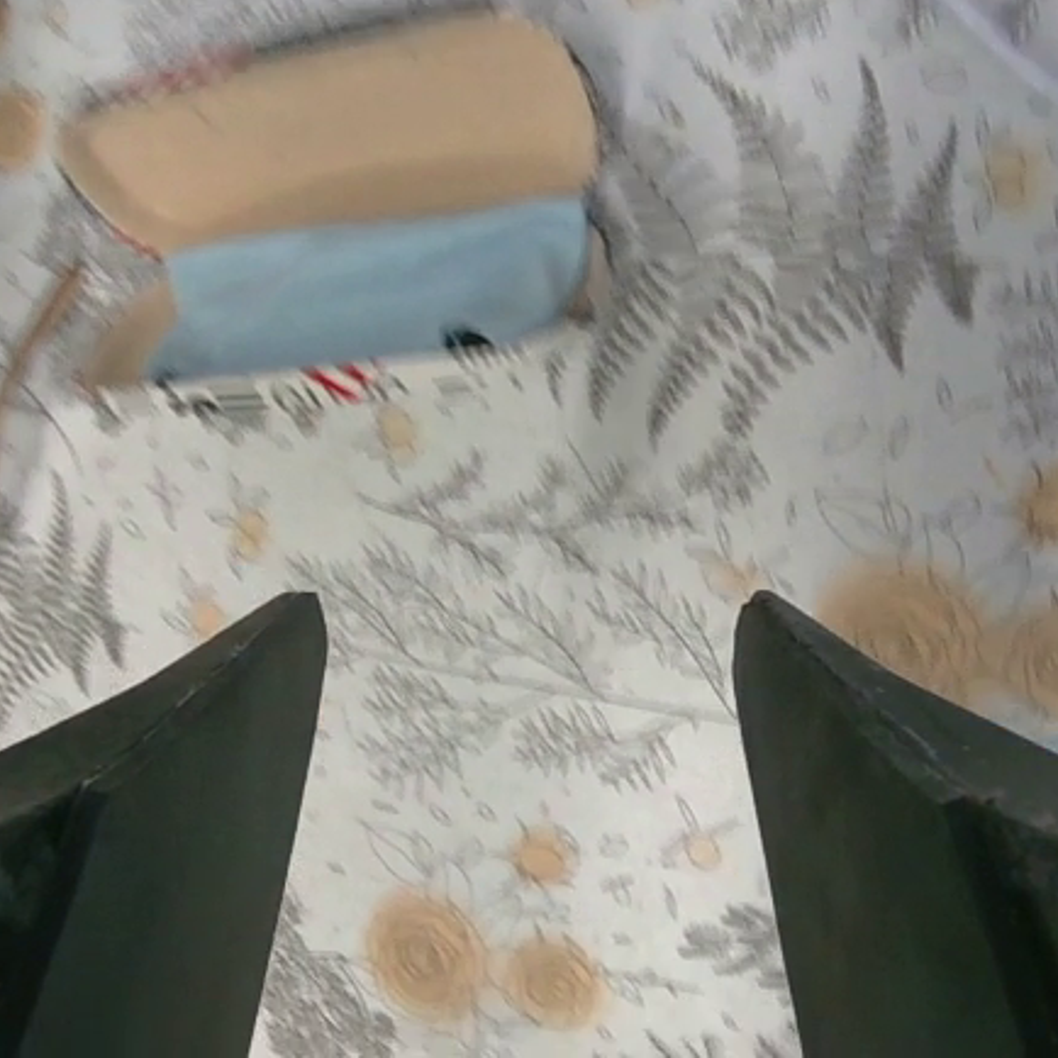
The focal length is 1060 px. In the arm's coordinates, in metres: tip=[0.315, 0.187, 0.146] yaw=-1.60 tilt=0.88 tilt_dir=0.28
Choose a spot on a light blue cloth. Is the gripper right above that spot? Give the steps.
Light blue cloth: pixel (393, 288)
Going straight down, the gripper lands at: (718, 526)
Offset right in the picture ≈ -0.084 m
Offset up in the picture ≈ 0.065 m
Picture right, in the arm's axes = (cos(yaw), sin(yaw)) = (cos(-1.60), sin(-1.60)) = (-0.029, -1.000)
Picture up, in the arm's axes = (-sin(yaw), cos(yaw)) = (1.000, -0.029)
Move = offset right × picture right + offset up × picture up = -0.084 × (-0.029, -1.000) + 0.065 × (1.000, -0.029) = (0.067, 0.082) m
Target = tip + move = (0.315, 0.187) + (0.067, 0.082) = (0.382, 0.269) m
Length of the move = √(0.067² + 0.082²) = 0.106 m
Lined up (within 0.02 m)? 0.106 ≥ 0.02, so no
